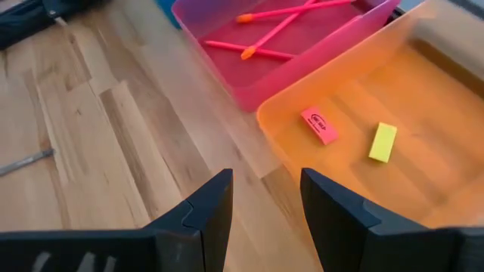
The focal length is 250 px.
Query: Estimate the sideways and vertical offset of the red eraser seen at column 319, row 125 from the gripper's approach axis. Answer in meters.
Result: 0.076 to the right and 0.035 down
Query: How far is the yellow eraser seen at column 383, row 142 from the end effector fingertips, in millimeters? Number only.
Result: 221
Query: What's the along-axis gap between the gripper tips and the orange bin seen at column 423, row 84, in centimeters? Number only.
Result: 21.5
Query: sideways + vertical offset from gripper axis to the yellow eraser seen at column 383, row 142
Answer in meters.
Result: 0.144 to the right and 0.047 down
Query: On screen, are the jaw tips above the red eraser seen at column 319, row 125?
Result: no
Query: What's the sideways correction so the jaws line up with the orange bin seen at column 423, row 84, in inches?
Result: 8.4 to the right
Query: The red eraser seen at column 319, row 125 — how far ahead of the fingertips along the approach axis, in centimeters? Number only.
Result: 18.6
